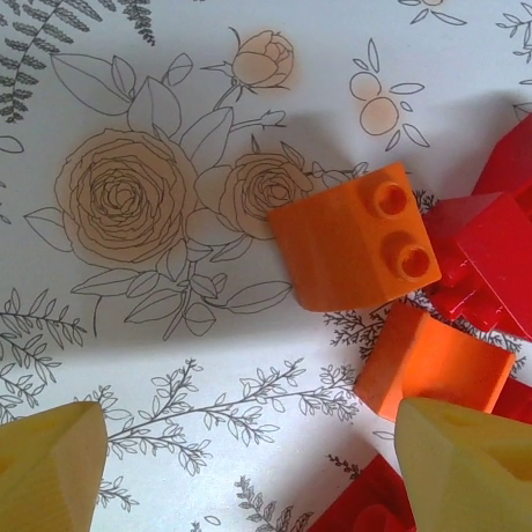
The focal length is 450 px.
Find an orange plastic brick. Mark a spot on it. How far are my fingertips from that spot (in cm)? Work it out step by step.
Where the fingertips would meet: at (253, 420), depth ≈ 9.4 cm
Orange plastic brick: at (354, 245), depth ≈ 11.1 cm
Ahead = object depth - fingertip depth = 11.1 - 9.4 = 1.7 cm
Right of the fingertips ≈ 2.5 cm
Down from the fingertips ≈ -3.7 cm
Distance = sqrt(ahead^2 + right^2 + down^2) = sqrt(1.7^2 + 2.5^2 + (-3.7)^2) = 4.8 cm
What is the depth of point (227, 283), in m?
0.135
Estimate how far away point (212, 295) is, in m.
0.135
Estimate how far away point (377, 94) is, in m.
0.138
